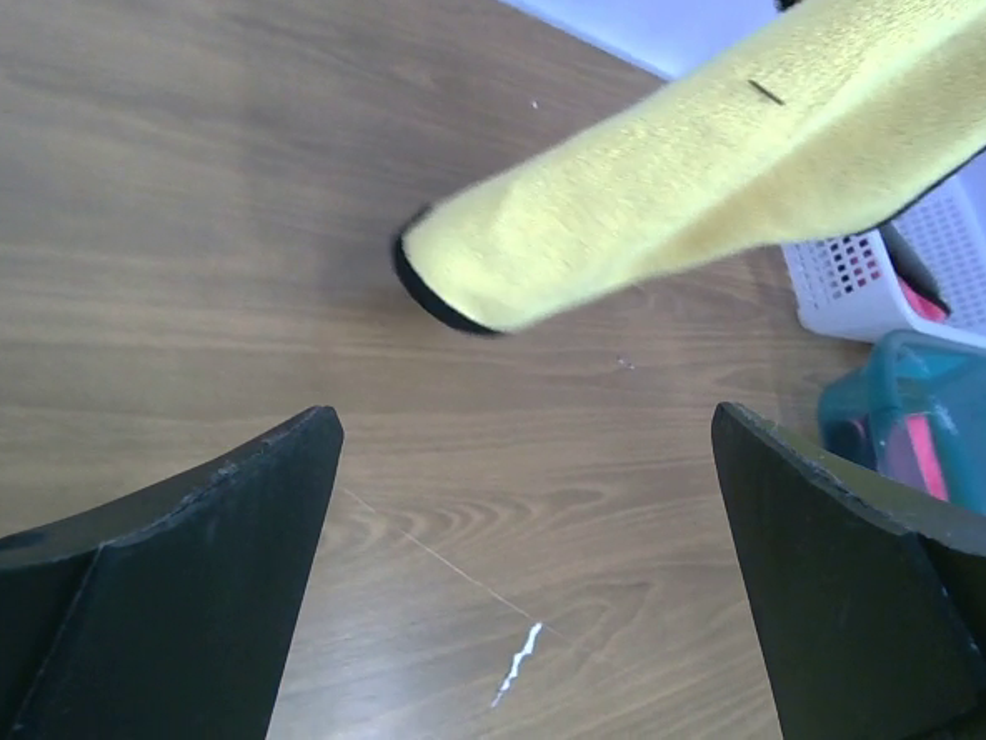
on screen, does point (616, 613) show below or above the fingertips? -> below
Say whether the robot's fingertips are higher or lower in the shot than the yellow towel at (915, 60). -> lower
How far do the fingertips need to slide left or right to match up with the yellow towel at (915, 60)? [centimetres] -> 13 centimetres right
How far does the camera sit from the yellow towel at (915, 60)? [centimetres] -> 21 centimetres
